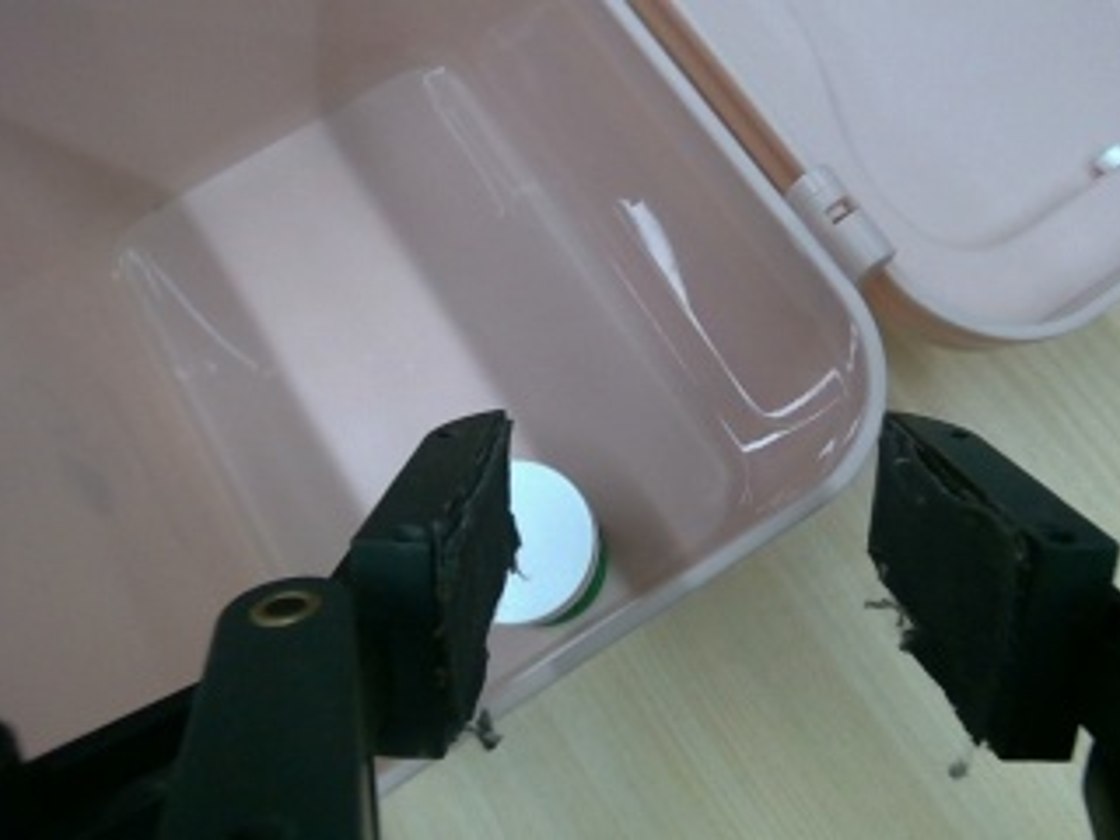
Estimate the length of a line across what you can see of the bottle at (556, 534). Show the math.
Real span: about 3.6 cm
Edge pixels: (546, 623), (563, 473)
Apparent span = sqrt((563 - 546)^2 + (623 - 473)^2) = 151 px
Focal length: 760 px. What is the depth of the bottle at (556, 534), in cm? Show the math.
Depth = focal length * real span / apparent span = 760 * 3.6 / 151 = 18.1 cm
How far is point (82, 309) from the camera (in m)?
0.26
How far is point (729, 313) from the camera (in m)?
0.25
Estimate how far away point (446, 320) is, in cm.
26.1
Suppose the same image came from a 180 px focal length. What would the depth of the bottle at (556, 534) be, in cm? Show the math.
Depth = focal length * real span / apparent span = 180 * 3.6 / 151 = 4.3 cm
